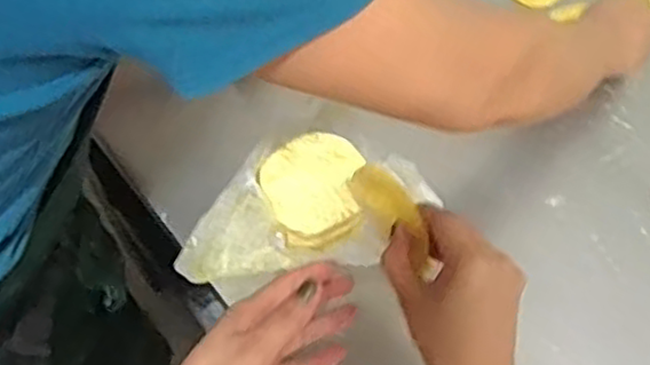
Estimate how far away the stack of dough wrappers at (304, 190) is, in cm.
59.6
